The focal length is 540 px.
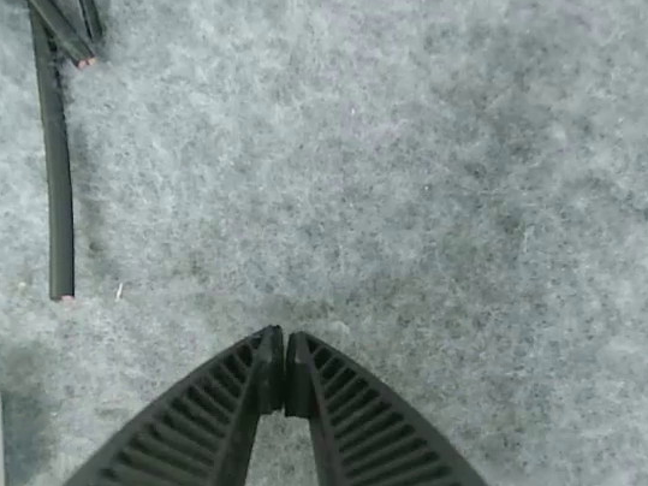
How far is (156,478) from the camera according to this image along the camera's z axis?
0.080m

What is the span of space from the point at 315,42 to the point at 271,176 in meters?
0.036

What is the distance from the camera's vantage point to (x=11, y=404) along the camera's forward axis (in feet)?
0.422

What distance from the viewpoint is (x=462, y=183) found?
14.1 cm

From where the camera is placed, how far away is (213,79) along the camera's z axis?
0.139 meters

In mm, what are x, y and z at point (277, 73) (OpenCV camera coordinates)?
(-12, -43, 140)

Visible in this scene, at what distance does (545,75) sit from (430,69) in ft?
0.099

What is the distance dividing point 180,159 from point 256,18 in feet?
0.135

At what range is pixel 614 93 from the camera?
0.147 meters

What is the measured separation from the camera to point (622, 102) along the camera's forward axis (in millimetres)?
147

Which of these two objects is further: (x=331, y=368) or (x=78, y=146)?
(x=78, y=146)

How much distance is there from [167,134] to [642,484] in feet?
0.483

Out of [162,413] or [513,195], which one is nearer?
[162,413]

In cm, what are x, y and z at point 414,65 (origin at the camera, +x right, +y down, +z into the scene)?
(2.3, -4.6, 14.3)

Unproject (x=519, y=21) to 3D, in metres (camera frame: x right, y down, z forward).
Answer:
(0.051, -0.058, 0.146)

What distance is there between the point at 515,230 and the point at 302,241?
0.054m

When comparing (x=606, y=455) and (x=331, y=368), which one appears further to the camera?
(x=606, y=455)

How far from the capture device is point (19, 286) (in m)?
0.131

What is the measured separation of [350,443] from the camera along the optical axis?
91 millimetres

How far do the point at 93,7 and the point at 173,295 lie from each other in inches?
2.88

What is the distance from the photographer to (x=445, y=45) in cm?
14.4
